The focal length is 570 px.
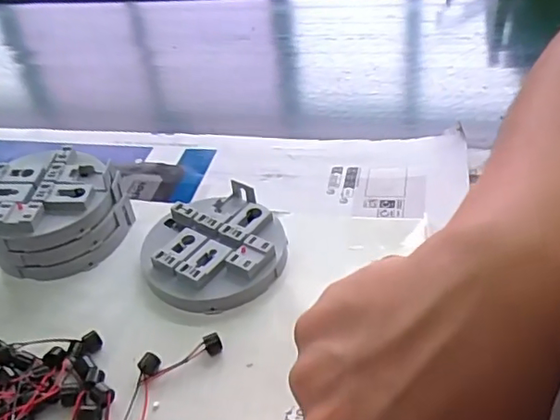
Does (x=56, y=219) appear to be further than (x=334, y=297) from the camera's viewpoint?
Yes

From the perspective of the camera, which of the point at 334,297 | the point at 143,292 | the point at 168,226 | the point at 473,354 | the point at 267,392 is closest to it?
the point at 473,354

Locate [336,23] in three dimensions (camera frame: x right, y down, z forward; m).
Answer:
(0.074, -0.244, 0.746)

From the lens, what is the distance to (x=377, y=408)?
0.616ft

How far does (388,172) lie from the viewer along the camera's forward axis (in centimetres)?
47.5

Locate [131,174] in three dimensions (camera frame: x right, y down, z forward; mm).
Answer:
(-133, -32, 507)

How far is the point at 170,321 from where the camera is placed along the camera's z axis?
37.9 centimetres

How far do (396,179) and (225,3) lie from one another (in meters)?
0.544

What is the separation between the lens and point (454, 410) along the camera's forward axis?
183 millimetres

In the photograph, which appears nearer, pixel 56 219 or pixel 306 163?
pixel 56 219

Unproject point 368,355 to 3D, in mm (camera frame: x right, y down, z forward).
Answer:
(31, 50, 197)

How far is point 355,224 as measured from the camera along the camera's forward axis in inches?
17.16

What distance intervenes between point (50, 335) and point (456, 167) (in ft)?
1.073

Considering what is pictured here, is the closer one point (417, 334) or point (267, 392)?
point (417, 334)

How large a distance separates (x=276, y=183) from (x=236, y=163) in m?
0.049

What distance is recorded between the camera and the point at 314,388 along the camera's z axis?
203 millimetres

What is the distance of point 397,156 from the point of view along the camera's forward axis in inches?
19.18

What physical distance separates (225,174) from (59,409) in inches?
9.22

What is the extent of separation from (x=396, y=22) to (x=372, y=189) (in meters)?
0.358

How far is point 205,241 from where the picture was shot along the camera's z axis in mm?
404

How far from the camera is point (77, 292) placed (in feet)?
1.335

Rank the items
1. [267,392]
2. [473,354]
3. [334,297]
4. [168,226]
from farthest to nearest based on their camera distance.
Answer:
[168,226] → [267,392] → [334,297] → [473,354]

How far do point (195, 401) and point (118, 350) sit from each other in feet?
0.216
